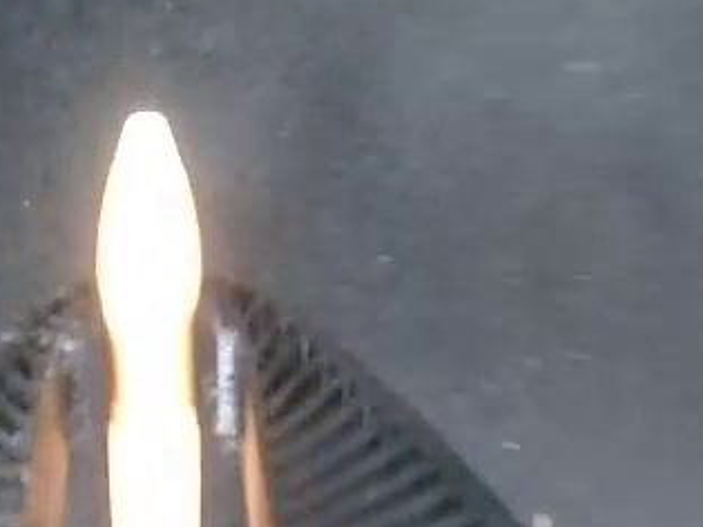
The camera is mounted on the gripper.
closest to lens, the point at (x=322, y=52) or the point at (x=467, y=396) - The point at (x=322, y=52).
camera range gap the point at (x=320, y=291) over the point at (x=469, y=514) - 6.3 cm.
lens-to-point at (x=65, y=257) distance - 15.0 cm.
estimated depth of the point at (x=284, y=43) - 14.3 cm.
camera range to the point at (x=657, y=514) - 18.3 cm.
